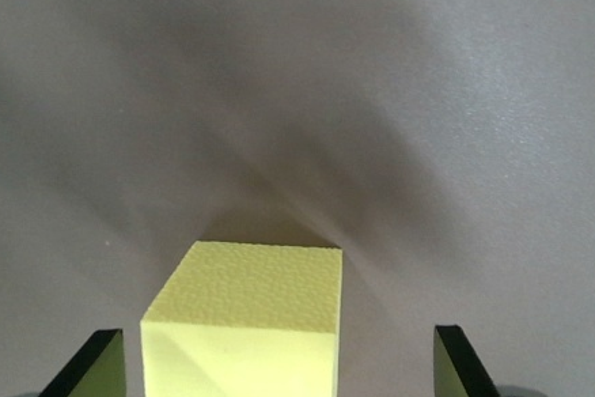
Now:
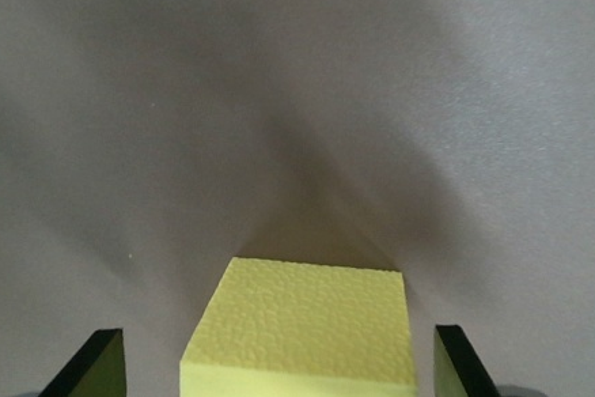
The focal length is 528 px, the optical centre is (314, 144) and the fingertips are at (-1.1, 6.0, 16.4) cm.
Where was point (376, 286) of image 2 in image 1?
[317, 260]
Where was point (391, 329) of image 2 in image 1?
[323, 293]
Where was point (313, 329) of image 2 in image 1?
[256, 295]
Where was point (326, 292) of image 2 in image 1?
[273, 266]
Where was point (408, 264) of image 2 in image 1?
[349, 242]
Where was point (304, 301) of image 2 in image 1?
[253, 273]
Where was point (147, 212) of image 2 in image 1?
[122, 203]
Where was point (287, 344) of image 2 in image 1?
[232, 306]
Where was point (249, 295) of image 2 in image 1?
[205, 270]
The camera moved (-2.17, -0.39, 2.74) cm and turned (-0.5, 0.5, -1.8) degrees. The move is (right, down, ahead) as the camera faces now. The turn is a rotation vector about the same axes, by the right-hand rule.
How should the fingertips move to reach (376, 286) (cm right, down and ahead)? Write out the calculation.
Same point in image 1: (317, 260)
Lens distortion: small
Without the rotation = (317, 260) rotated by (0.5, -0.5, 1.8) degrees = (309, 255)
Disparity in x = 309 - 376 = -67 px
Pixels from centre = 309 - 314 = -5 px
Depth = (focal length * move right - pixels from centre * move ahead) / disparity = (528 * (-2.17) - (-5) * 2.74) / (-67) = (-1145.76 - (-13.7)) / (-67) = -1132.06 / (-67) = 16.9 cm
Right of the camera = (x - centre x) * depth / focal length = (376 - 314) * 16.9 / 528 = 2.0 cm
Down from the camera = (y - centre y) * depth / focal length = (286 - 144) * 16.9 / 528 = 4.5 cm
From the fingertips = (right, down, depth) - fingertips = (2.0, 4.5, 16.9) - (-1.1, 6.0, 16.4) = (3.1, -1.5, 0.5) cm
Between the fingers? maybe
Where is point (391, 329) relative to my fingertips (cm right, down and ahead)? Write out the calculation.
Same point in image 1: (323, 293)
Lens distortion: small
Without the rotation = (323, 293) rotated by (0.5, -0.5, 1.8) degrees = (314, 288)
Disparity in x = 314 - 391 = -77 px
Pixels from centre = 314 - 314 = 0 px
Depth = (focal length * move right - pixels from centre * move ahead) / disparity = (528 * (-2.17) - 0 * 2.74) / (-77) = (-1145.76 - 0) / (-77) = -1145.76 / (-77) = 14.9 cm
Right of the camera = (x - centre x) * depth / focal length = (391 - 314) * 14.9 / 528 = 2.2 cm
Down from the camera = (y - centre y) * depth / focal length = (329 - 144) * 14.9 / 528 = 5.2 cm
From the fingertips = (right, down, depth) - fingertips = (2.2, 5.2, 14.9) - (-1.1, 6.0, 16.4) = (3.3, -0.8, -1.5) cm
Between the fingers? maybe
